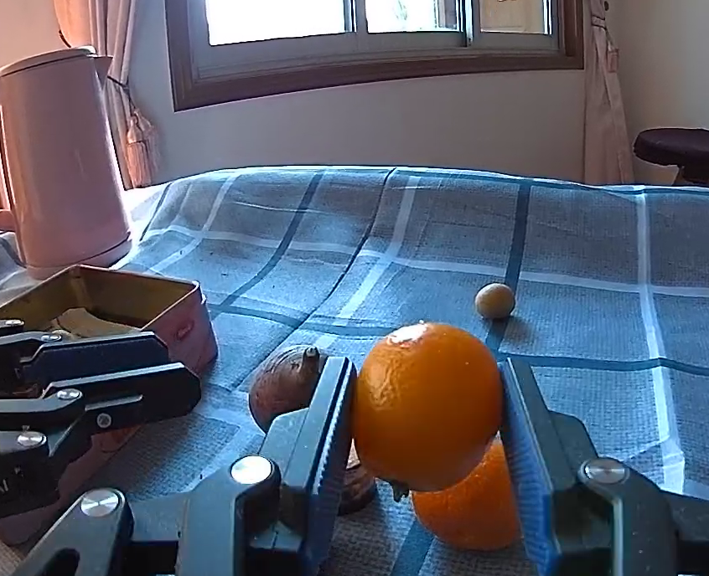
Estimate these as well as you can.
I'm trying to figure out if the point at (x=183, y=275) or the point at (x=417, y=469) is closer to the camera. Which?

The point at (x=417, y=469)

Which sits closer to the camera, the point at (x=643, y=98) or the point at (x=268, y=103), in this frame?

The point at (x=268, y=103)

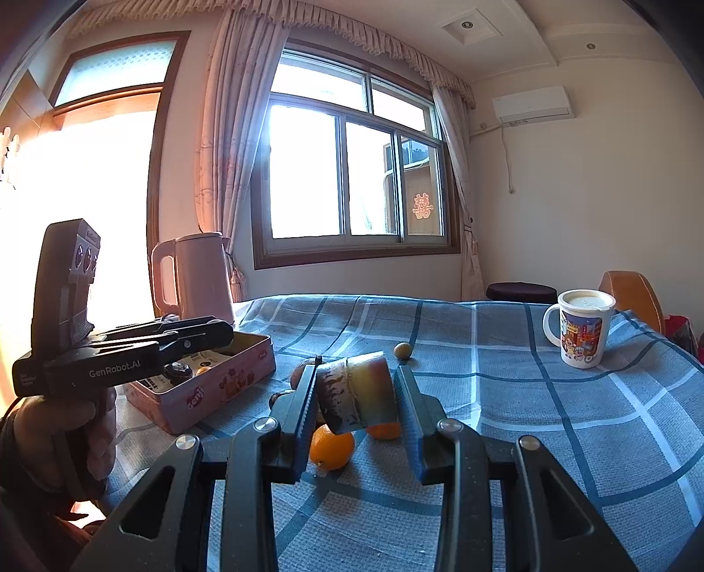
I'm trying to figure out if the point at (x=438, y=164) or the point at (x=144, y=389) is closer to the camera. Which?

The point at (x=144, y=389)

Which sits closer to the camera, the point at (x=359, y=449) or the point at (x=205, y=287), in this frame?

The point at (x=359, y=449)

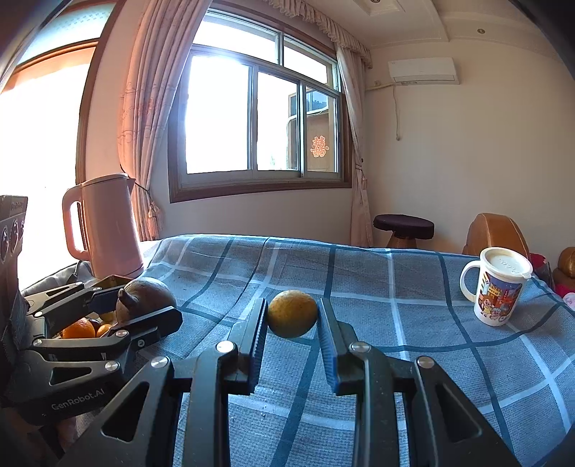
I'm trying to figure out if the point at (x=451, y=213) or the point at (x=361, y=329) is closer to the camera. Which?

The point at (x=361, y=329)

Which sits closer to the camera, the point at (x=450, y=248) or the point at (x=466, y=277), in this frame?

The point at (x=466, y=277)

